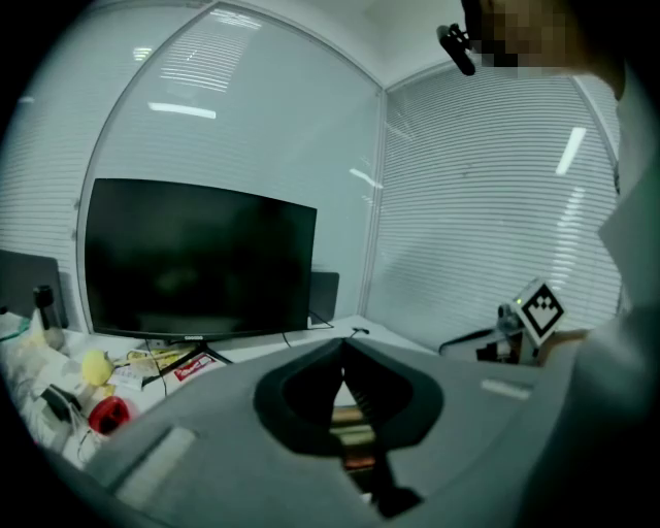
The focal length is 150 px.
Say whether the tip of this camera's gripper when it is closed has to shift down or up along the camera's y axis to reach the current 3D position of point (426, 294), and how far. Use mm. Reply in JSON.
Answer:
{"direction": "down", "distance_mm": 76}

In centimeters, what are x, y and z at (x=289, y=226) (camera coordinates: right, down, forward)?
(-11.3, -9.4, 38.0)

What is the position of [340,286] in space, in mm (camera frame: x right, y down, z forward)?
(34, 112, 749)

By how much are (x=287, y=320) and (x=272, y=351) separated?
145 mm

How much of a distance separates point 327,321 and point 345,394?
0.38 m

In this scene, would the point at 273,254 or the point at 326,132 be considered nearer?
the point at 273,254

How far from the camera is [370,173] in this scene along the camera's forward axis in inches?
29.46

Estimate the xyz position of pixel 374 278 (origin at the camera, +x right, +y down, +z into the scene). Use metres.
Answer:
(0.211, 0.082, 0.785)

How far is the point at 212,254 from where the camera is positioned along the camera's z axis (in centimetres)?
28.3

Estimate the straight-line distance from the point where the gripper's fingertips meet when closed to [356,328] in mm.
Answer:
611

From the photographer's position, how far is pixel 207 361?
307mm

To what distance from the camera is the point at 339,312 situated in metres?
0.77

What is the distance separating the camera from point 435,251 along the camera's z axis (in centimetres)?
56.5

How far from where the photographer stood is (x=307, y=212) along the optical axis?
40.6 cm

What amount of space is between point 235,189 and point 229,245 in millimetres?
233

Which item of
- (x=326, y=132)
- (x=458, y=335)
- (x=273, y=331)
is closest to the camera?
(x=273, y=331)

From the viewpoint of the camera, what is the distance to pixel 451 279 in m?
0.51

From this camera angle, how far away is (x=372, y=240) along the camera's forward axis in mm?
788

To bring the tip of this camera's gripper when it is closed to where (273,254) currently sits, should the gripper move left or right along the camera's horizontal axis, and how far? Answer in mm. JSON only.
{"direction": "left", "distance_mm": 154}

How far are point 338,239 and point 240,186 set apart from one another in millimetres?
440

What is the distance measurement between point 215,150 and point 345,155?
0.53 meters

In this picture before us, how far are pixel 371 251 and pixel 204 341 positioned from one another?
785 mm

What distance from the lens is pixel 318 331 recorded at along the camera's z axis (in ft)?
1.98

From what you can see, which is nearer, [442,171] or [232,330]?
[232,330]

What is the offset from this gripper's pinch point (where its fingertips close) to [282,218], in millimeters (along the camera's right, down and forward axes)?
(-136, -165, 257)

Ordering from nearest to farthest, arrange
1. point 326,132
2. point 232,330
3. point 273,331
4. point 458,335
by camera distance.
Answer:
point 232,330
point 273,331
point 458,335
point 326,132
